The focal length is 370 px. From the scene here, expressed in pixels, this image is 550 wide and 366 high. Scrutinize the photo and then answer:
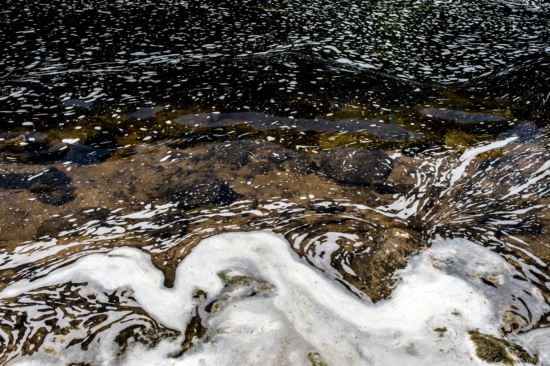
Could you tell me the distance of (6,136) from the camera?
3.80m

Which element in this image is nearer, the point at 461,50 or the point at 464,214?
the point at 464,214

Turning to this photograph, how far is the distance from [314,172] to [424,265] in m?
1.33

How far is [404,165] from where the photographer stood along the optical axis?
12.0 ft

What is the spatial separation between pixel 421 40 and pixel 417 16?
1.66 m

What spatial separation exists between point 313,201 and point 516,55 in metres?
5.25

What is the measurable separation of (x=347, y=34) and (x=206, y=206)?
5.10 meters

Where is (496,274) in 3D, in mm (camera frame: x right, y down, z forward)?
(1565, 649, 2629)

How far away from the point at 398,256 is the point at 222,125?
8.05ft

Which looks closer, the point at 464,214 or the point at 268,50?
the point at 464,214

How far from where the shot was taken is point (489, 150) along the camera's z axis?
12.8ft

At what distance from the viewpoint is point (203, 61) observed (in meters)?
5.53

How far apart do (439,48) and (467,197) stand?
4.02 metres

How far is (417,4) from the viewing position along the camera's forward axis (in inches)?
346

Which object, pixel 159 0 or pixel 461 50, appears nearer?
pixel 461 50

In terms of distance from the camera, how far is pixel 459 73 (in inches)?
218

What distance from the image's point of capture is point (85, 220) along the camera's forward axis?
9.62ft

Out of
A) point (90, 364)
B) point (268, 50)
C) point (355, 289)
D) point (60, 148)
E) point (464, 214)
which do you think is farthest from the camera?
point (268, 50)

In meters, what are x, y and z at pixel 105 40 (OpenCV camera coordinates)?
(-2.84, -2.40, 6.09)

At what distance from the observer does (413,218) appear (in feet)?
10.2

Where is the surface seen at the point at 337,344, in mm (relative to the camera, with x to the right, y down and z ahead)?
(373, 962, 2211)

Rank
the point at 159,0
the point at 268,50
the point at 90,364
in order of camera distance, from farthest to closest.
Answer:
the point at 159,0 > the point at 268,50 > the point at 90,364

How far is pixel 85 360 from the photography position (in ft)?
6.68
